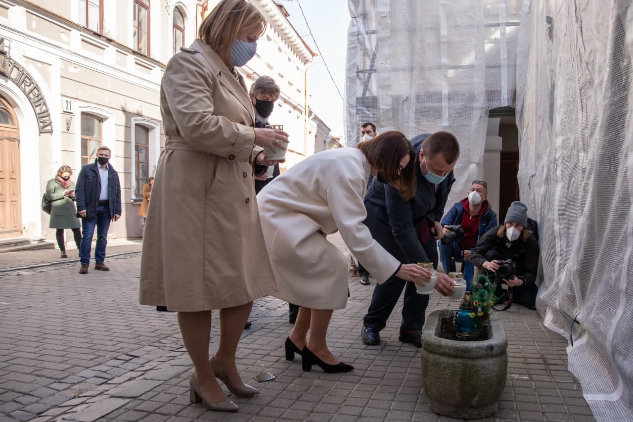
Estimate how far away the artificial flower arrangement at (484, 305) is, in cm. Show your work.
Endpoints: (481, 274), (484, 327)
Actual size ≈ 29.0 cm
Size in the image = √((484 − 481)² + (327 − 274)²) = 53 px
Focal length ≈ 610 px
Depth = focal length × actual size ÷ size in the image = 610 × 29.0 ÷ 53 = 333.8 cm
